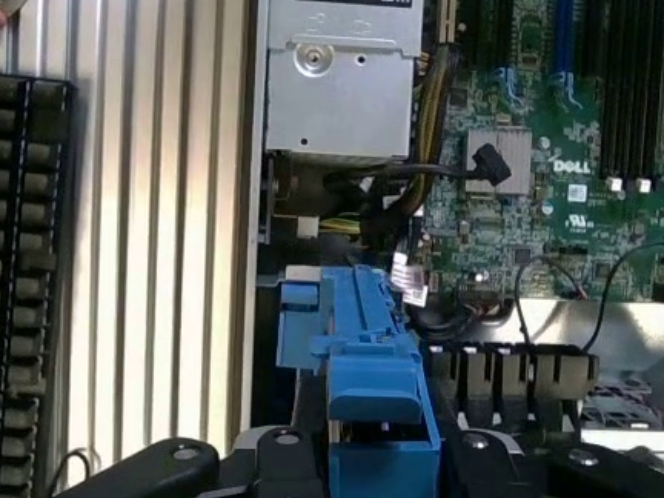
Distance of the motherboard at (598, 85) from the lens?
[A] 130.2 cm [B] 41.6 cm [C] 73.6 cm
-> B
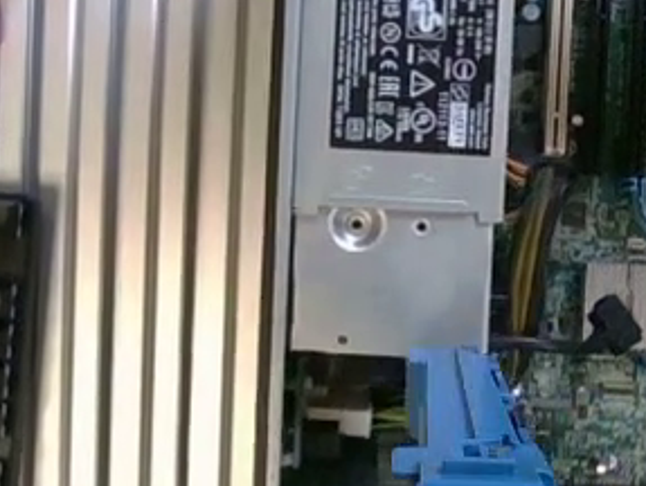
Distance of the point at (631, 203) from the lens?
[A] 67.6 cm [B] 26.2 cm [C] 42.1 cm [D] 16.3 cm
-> C
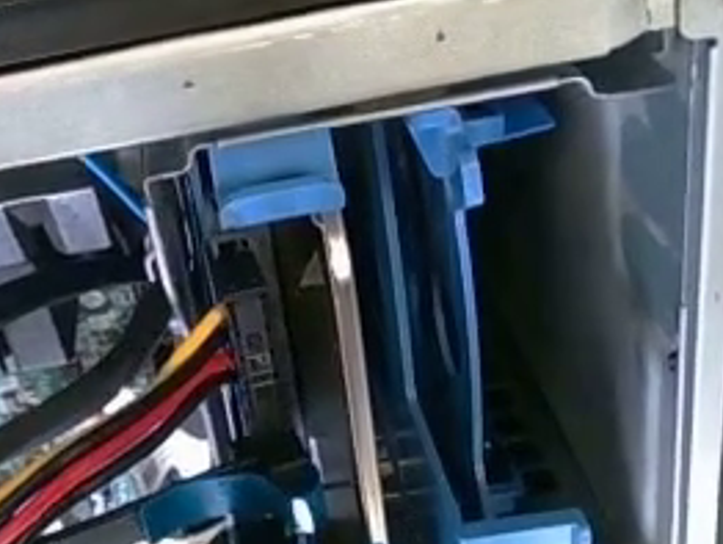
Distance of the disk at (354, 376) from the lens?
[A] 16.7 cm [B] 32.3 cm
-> A
